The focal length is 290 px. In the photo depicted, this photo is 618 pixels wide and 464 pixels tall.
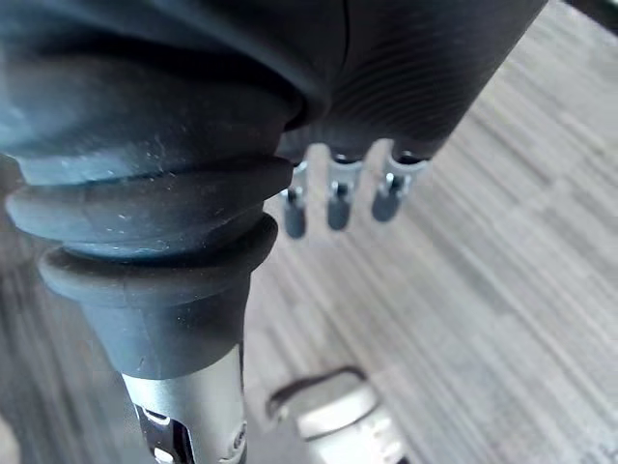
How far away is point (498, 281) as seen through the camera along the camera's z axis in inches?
19.90

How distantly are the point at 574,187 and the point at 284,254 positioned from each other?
1.787 feet

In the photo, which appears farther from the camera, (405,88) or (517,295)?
(517,295)

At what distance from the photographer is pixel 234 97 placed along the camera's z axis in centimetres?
4.9

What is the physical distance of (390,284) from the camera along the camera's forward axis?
21.03 inches

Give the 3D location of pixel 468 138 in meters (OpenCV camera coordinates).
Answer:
(0.333, -0.208, 0.578)

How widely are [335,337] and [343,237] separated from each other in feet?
0.62

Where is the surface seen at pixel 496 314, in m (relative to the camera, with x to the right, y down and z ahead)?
(0.332, 0.120, 0.493)

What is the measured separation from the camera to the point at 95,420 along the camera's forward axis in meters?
0.56

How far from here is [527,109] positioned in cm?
57.3

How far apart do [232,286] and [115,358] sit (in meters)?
0.04

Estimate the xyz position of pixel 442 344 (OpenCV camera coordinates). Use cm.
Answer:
(24.1, 17.1, 49.5)

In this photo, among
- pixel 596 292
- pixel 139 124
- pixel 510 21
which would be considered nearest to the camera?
pixel 139 124

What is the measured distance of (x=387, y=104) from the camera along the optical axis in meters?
0.08

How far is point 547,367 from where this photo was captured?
461mm

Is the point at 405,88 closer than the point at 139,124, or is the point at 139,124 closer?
the point at 139,124

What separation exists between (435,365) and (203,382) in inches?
19.87

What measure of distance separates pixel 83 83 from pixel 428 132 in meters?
0.10

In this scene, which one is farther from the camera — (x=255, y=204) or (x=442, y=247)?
(x=442, y=247)

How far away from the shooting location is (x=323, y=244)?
574 millimetres

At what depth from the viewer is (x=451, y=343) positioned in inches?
19.42

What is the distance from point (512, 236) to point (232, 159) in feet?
2.00

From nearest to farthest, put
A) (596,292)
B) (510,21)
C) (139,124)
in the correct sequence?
(139,124)
(510,21)
(596,292)
